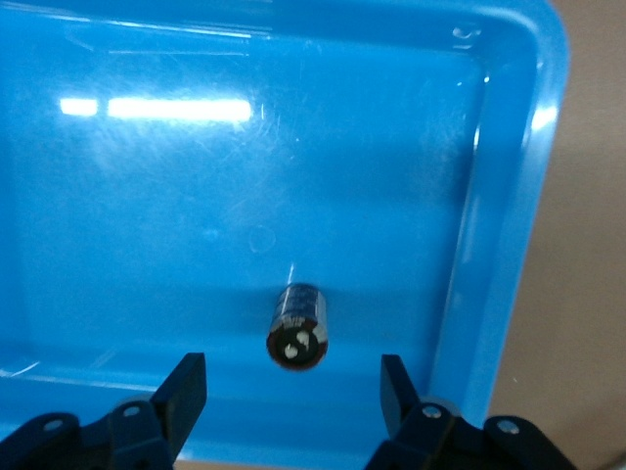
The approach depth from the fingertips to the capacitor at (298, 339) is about 21 mm.
